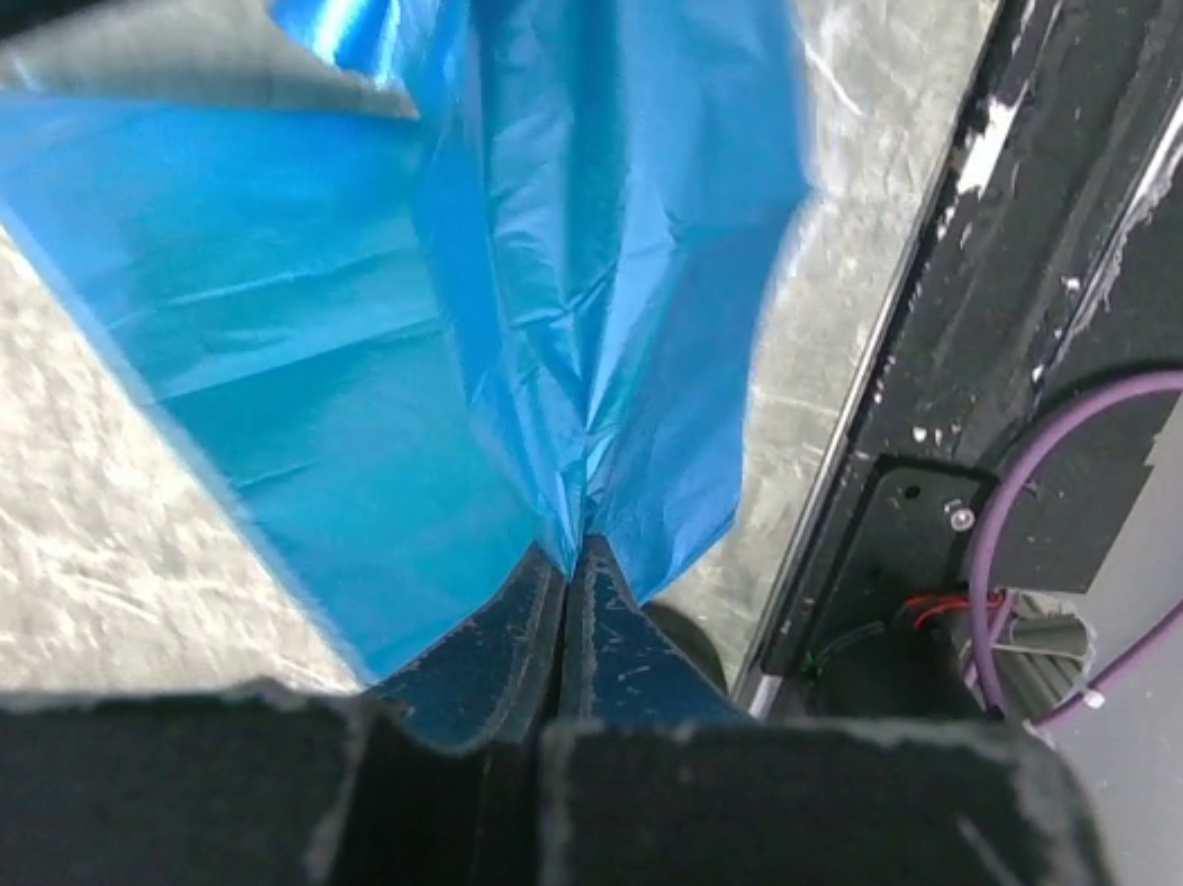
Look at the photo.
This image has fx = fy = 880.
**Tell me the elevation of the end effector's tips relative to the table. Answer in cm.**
About 17.3 centimeters

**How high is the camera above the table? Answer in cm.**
About 29.6 centimeters

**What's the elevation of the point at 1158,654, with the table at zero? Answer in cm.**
About 0.0 centimeters

